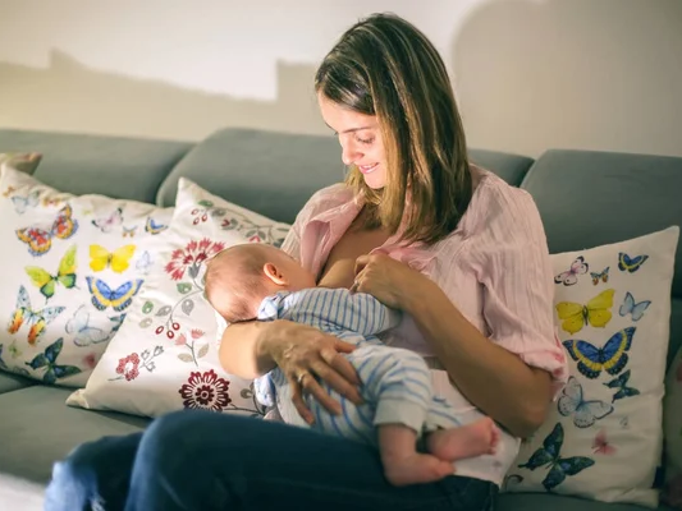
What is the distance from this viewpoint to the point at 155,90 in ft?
9.23

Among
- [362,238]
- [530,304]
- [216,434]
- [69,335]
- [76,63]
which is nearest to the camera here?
[216,434]

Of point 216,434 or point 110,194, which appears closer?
point 216,434

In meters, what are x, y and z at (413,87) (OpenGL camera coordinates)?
(0.12, 0.27, -1.47)

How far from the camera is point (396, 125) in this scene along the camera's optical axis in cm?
147

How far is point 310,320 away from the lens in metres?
1.43

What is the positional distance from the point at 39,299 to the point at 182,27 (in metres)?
1.02

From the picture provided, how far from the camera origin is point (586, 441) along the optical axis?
147 cm

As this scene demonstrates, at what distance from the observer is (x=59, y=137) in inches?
102

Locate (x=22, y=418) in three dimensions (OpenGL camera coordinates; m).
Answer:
(-0.61, -0.31, -1.77)

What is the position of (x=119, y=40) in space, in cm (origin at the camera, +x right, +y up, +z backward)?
(-68, 66, -286)

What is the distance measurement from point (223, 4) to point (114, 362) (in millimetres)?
1200

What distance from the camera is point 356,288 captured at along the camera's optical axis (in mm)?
1453

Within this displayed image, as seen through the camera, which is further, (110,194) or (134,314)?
(110,194)

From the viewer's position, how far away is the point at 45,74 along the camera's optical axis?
121 inches

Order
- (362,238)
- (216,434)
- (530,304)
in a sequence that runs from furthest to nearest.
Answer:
(362,238) → (530,304) → (216,434)

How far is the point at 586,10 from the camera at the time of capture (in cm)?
206

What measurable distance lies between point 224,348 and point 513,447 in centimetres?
51

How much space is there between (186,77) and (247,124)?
260mm

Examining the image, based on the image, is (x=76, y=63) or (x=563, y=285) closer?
(x=563, y=285)

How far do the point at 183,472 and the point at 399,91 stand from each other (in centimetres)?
69

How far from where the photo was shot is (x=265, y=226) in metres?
1.91

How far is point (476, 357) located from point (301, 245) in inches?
19.6
